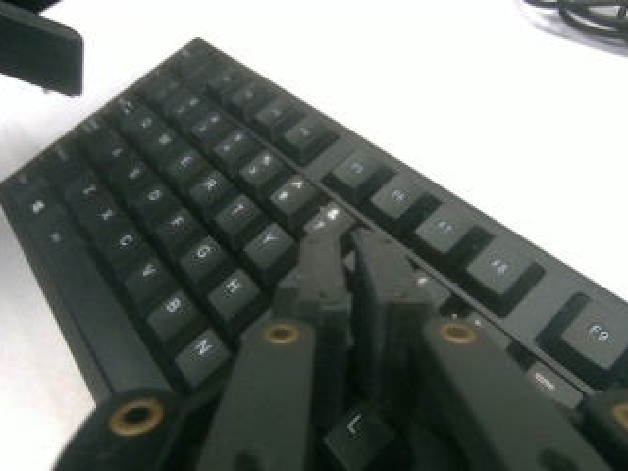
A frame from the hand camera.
From this vantage point, how far off is point x=156, y=104?
A: 20.0 cm
B: 32.3 cm
A
At what distance from the camera does point x=6, y=244 appear?
A: 19.9 cm
B: 10.2 cm
A
Compare the depth of point x=89, y=411 and point x=42, y=95; which is closer to the camera?
A: point x=42, y=95
B: point x=89, y=411
B
Tell me if point x=395, y=356 is beyond 10 cm from the camera.
A: No
B: Yes
A
